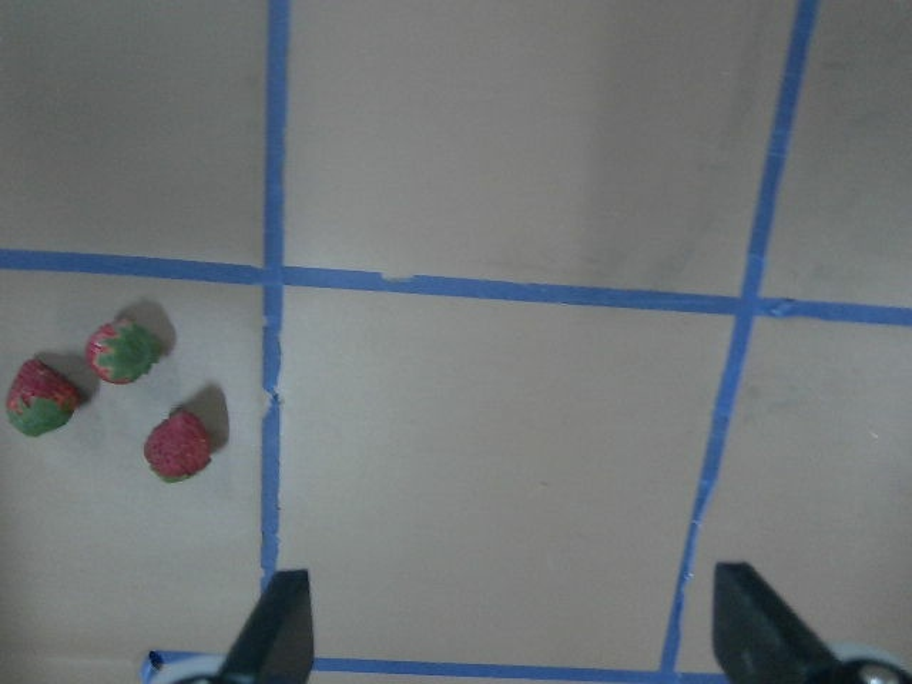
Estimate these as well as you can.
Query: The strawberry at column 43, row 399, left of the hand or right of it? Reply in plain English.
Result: Compared with the jaws, the strawberry at column 43, row 399 is off to the left.
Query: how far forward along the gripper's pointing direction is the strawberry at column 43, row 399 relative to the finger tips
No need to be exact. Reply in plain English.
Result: Along where the gripper points, the separation between its tips and the strawberry at column 43, row 399 is 16 cm.
